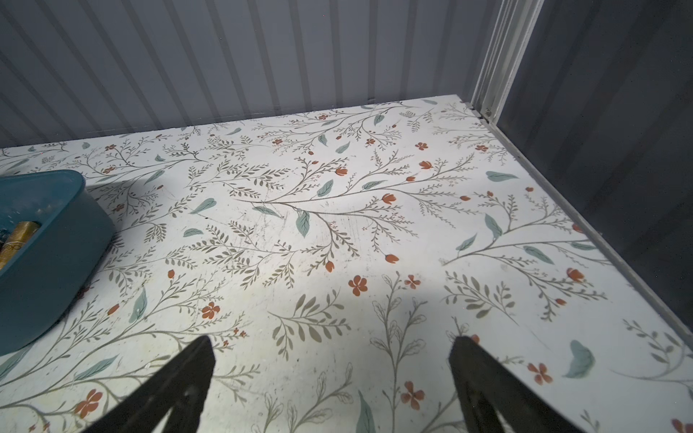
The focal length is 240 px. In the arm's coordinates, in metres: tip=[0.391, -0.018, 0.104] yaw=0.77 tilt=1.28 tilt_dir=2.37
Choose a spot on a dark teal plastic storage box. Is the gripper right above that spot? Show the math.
Dark teal plastic storage box: pixel (75, 212)
Where the gripper would land: (346, 405)
Offset right in the picture ≈ -0.246 m
Offset up in the picture ≈ 0.124 m
Picture right, in the arm's axes = (cos(yaw), sin(yaw)) = (cos(0.77), sin(0.77)) = (0.718, 0.696)
Picture up, in the arm's axes = (-sin(yaw), cos(yaw)) = (-0.696, 0.718)
Move = offset right × picture right + offset up × picture up = -0.246 × (0.718, 0.696) + 0.124 × (-0.696, 0.718) = (-0.263, -0.082) m
Target = tip + move = (0.391, -0.018) + (-0.263, -0.082) = (0.128, -0.100) m
Length of the move = √((-0.263)² + (-0.082)²) = 0.275 m
Lined up (within 0.02 m)? 0.275 ≥ 0.02, so no
